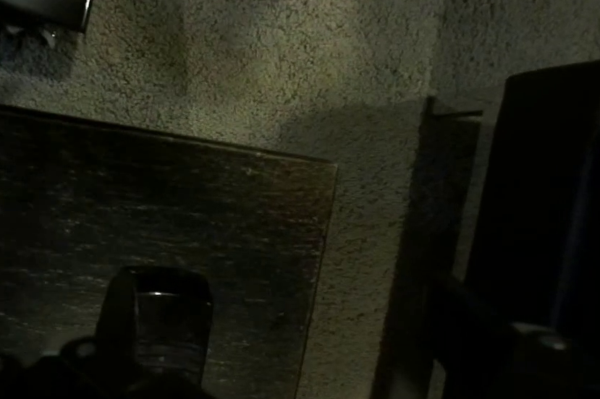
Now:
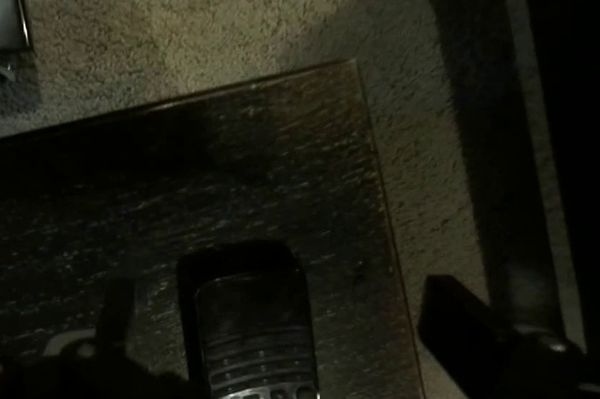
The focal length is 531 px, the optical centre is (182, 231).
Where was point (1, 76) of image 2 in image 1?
[44, 40]
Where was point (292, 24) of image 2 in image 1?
[304, 102]
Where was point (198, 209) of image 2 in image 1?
[181, 227]
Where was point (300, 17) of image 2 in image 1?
[312, 99]
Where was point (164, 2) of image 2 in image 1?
[207, 38]
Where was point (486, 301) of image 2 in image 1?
[369, 394]
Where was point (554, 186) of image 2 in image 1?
hidden
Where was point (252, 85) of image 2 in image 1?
[258, 152]
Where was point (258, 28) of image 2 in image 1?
[275, 93]
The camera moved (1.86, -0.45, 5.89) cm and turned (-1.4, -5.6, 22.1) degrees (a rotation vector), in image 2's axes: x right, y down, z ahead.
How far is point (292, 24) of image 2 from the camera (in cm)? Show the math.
Same point in image 1: (304, 102)
Lens distortion: small
With the camera's turn undone = (304, 102) rotated by (1.4, 5.6, -22.1) degrees = (297, 38)
Shift in y = 38 - 24 = 14 px
Pixels from centre = 38 - 231 = -193 px
Depth = (focal length × move down - pixels from centre × move ahead) / shift = (531 × (-0.45) - (-193) × 5.89) / 14 = (-238.95 - (-1136.77)) / 14 = 897.82 / 14 = 64.1 cm
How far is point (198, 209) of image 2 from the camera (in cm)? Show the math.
Same point in image 1: (181, 227)
Lens distortion: small
With the camera's turn undone = (181, 227) rotated by (1.4, 5.6, -22.1) degrees = (228, 205)
Shift in x = 228 - 198 = 30 px
Pixels from centre = 228 - 182 = 46 px
Depth = (focal length × move right - pixels from centre × move ahead) / shift = (531 × 1.86 - 46 × 5.89) / 30 = (987.66 - 270.94) / 30 = 716.72 / 30 = 23.9 cm
